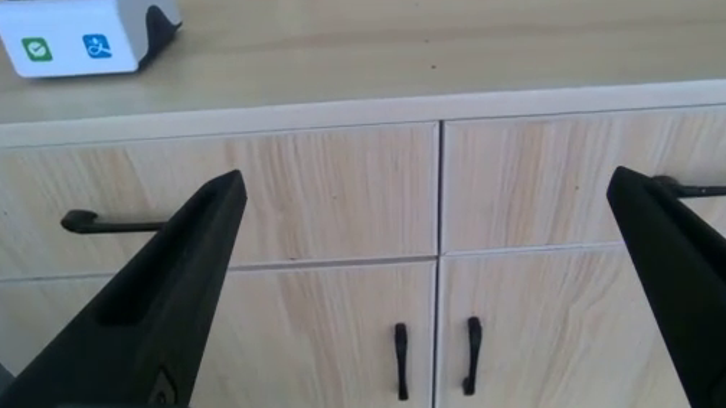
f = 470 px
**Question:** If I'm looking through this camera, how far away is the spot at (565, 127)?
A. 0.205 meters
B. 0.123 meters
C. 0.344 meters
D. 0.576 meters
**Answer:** C

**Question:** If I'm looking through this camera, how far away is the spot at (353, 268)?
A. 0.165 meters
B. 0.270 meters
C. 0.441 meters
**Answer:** C

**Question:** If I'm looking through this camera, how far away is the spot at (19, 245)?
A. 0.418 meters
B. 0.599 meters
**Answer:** A

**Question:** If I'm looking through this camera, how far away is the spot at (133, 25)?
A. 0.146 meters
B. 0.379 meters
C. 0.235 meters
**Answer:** B

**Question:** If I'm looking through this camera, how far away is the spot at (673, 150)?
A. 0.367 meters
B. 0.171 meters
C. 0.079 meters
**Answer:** A

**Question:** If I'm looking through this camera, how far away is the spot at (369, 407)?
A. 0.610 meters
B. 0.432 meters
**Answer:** A

